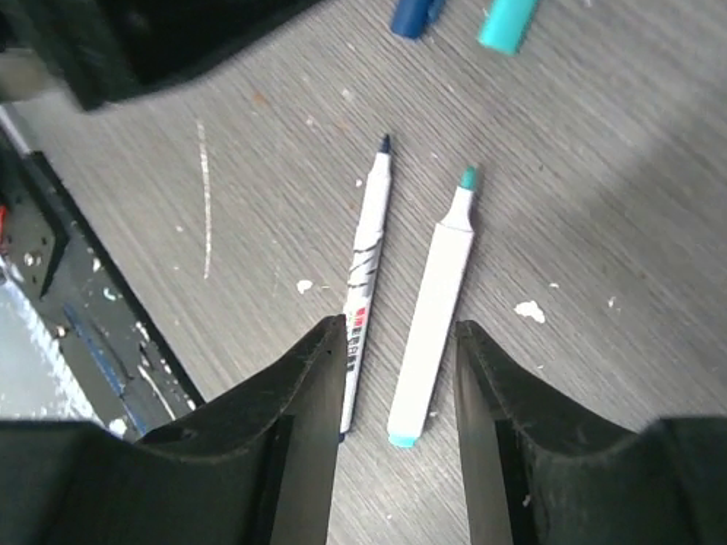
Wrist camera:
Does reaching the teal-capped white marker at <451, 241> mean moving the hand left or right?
Right.
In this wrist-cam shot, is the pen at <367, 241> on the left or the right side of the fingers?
Left.
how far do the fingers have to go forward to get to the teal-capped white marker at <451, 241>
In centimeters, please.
Approximately 5.0 cm.
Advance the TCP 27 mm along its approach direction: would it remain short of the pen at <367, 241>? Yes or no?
Yes.
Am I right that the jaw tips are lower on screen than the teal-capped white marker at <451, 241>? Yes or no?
Yes.
